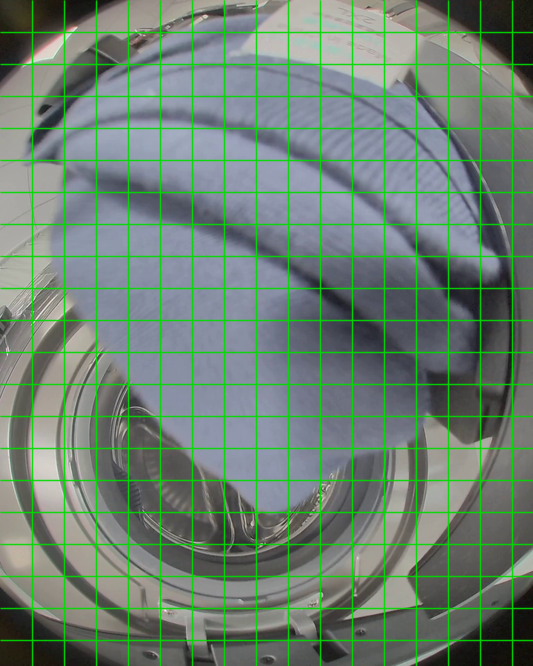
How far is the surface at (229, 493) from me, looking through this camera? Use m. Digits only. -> 0.299
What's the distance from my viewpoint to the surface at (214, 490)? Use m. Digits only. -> 0.293
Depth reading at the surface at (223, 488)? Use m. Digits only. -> 0.299
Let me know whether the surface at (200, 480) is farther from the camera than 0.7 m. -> No
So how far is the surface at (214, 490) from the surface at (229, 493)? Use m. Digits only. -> 0.033
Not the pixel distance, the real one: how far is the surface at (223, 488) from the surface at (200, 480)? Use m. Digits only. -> 0.051
